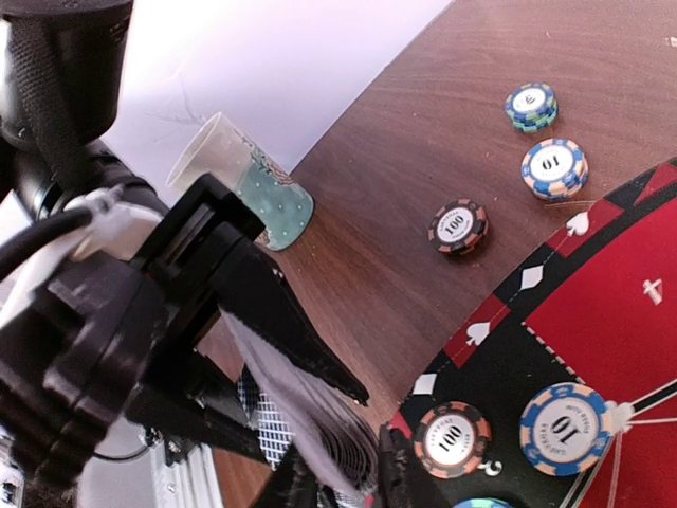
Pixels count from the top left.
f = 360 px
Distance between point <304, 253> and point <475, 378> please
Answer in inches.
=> Around 8.6 inches.
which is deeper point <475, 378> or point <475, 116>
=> Point <475, 116> is deeper.
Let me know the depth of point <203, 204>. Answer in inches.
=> I'd estimate 4.7 inches.
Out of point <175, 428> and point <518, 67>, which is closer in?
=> Point <175, 428> sits closer.
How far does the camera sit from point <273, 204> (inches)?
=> About 13.5 inches.
